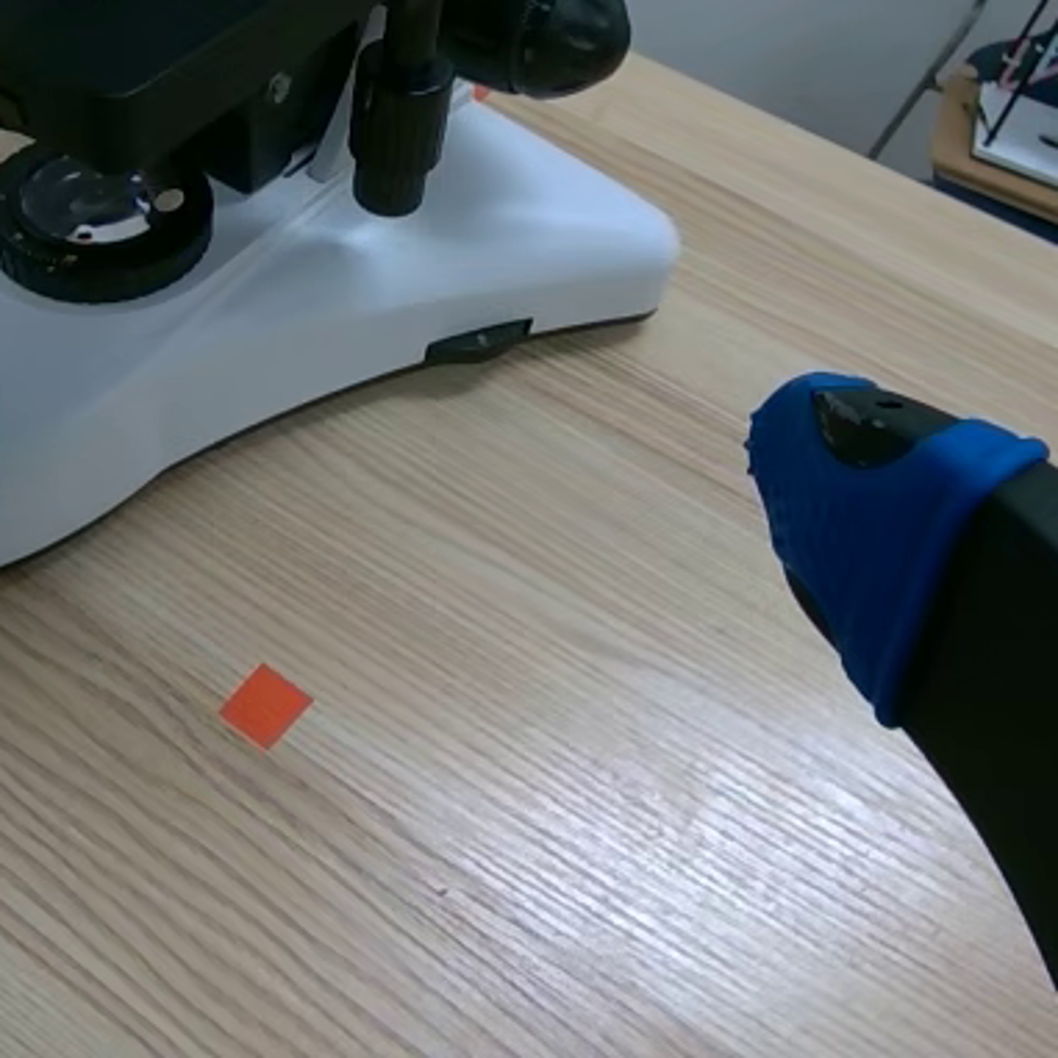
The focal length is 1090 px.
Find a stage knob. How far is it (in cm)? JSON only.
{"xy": [404, 129], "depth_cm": 29.8}
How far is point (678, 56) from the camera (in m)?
1.467
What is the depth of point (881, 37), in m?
1.337
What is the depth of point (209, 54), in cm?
20.0
